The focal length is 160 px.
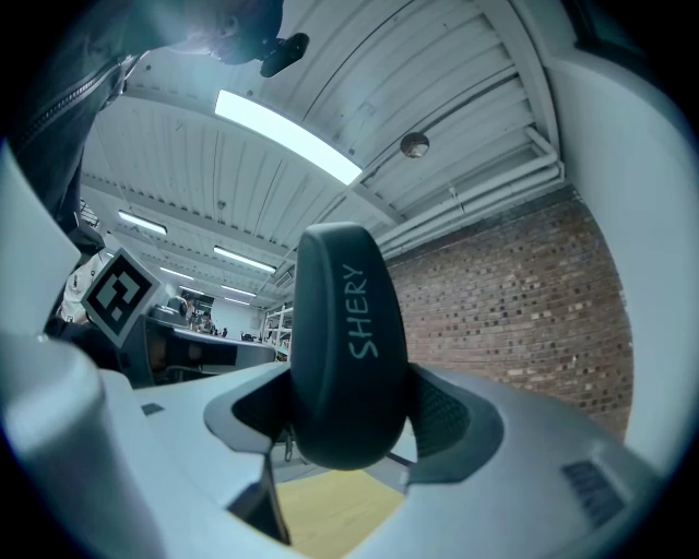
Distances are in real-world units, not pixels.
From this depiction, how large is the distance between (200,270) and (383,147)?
560.7cm

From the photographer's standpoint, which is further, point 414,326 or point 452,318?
point 414,326

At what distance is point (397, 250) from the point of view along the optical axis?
2.11 metres

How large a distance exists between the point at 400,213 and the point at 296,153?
1.43m

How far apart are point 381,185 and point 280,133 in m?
1.12

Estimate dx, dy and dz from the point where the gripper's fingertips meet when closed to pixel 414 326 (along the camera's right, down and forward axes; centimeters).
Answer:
(70.8, 44.9, 161.9)

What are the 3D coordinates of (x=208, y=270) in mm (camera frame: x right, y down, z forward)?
(-4162, -333, 3926)

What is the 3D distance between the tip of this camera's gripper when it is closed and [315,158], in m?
1.39

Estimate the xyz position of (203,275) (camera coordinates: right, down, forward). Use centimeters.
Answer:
(-448.5, -18.2, 404.9)

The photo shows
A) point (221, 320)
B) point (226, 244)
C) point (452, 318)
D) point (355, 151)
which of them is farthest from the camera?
point (221, 320)

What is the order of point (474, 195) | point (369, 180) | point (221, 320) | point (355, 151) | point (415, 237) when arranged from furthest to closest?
point (221, 320) → point (415, 237) → point (369, 180) → point (355, 151) → point (474, 195)

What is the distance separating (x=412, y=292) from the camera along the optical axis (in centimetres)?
188.6

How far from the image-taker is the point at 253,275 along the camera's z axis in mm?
3964

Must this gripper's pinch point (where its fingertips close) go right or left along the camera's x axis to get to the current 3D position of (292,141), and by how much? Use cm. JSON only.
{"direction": "left", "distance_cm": 40.9}

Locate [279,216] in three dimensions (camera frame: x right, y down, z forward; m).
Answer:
(-1.041, -0.941, 2.190)

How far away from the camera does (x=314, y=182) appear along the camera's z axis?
5.401 feet

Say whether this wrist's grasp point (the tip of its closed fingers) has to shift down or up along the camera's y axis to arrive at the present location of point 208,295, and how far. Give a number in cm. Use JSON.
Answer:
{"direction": "down", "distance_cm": 38.0}

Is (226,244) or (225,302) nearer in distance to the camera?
(226,244)

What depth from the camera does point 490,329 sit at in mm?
1123

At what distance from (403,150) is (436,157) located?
61.7 cm

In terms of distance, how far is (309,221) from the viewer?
7.414 ft

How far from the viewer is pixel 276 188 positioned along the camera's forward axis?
1.71 metres

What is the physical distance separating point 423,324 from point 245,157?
259.2 centimetres

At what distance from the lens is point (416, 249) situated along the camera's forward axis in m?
2.01

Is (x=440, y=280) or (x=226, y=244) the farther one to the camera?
(x=226, y=244)

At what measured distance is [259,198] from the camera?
1.85 m

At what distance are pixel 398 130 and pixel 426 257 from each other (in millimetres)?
1357
